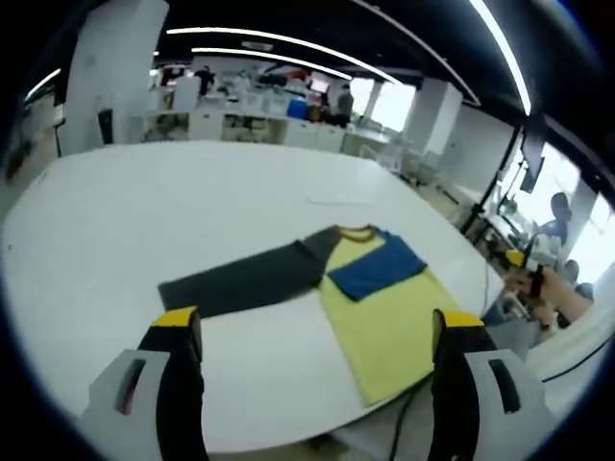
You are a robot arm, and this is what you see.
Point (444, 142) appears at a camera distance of 376 centimetres.
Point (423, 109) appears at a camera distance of 355 centimetres.
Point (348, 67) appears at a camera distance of 592 centimetres.
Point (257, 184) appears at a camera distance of 66 centimetres.
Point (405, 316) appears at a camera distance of 37 centimetres.
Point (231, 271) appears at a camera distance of 36 centimetres.
